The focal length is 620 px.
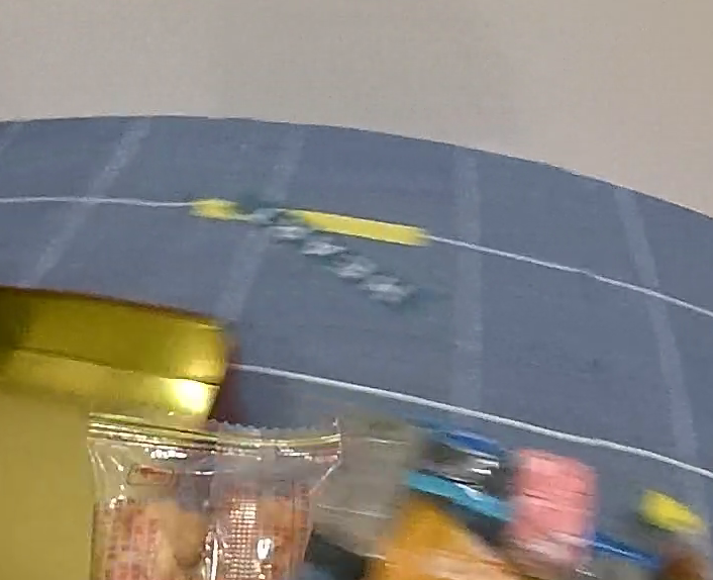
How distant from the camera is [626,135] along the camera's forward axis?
0.431m

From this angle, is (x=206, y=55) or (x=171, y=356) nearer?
(x=171, y=356)

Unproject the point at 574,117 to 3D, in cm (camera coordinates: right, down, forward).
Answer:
(16.6, -13.4, 43.3)

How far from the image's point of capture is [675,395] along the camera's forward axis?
307 millimetres

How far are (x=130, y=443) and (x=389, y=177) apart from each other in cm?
33.8

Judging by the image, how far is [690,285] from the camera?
380 mm

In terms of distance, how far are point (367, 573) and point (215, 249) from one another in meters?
0.217

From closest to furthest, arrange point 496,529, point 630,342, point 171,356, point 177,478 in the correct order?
point 177,478
point 496,529
point 171,356
point 630,342

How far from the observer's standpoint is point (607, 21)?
0.384 meters

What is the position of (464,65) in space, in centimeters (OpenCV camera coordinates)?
(8.5, -16.4, 42.8)

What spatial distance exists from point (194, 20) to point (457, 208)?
233mm

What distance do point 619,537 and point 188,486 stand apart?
0.210m

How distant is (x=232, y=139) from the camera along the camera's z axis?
0.459 metres

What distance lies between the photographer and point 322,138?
463mm

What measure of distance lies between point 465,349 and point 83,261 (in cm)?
22.5

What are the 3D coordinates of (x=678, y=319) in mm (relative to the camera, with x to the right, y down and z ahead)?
(202, 3, 352)

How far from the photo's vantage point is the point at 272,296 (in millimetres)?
331

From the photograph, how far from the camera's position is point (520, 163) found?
0.459 m

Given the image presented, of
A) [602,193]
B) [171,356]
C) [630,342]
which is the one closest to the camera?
[171,356]

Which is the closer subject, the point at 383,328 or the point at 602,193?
the point at 383,328

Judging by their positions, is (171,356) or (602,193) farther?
(602,193)

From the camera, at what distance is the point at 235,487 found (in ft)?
0.370

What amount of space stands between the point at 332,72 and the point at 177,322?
0.273m
